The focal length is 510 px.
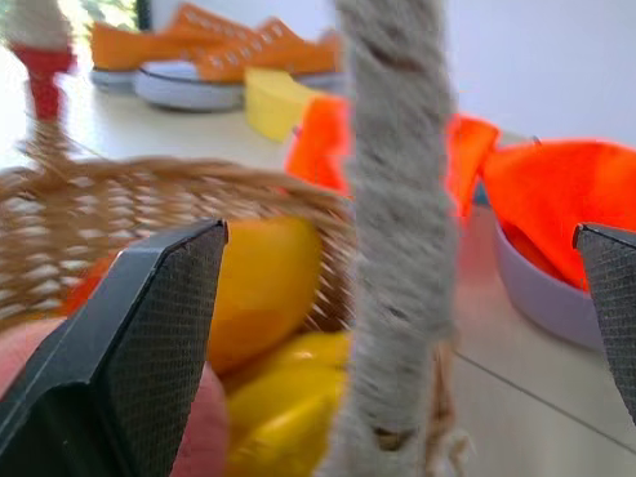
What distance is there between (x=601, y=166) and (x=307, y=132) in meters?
0.214

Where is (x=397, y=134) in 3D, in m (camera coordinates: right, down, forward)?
(0.012, -0.016, 0.078)

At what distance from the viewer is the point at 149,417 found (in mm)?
69

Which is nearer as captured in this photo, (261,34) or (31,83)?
(31,83)

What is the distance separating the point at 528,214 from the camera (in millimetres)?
291

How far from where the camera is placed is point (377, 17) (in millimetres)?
72

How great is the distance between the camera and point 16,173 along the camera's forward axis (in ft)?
0.689

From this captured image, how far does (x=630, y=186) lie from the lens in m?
0.252

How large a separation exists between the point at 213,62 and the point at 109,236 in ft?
1.373

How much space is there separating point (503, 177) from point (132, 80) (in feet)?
1.550

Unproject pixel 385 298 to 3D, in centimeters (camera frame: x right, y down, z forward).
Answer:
(1.1, 1.0, 8.6)

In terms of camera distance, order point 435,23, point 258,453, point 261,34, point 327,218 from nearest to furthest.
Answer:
point 435,23, point 258,453, point 327,218, point 261,34

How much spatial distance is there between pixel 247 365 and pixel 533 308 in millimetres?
172

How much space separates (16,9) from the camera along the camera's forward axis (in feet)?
0.576

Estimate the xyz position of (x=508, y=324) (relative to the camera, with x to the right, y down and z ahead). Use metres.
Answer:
(0.120, 0.054, 0.314)

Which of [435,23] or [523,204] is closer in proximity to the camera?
[435,23]

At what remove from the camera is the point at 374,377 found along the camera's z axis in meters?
0.089

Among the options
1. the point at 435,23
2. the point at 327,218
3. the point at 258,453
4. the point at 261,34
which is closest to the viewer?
the point at 435,23

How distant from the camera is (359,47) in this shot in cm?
7.4

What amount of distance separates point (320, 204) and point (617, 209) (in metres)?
0.158

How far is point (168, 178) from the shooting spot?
0.233 meters

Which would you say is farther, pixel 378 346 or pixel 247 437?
pixel 247 437
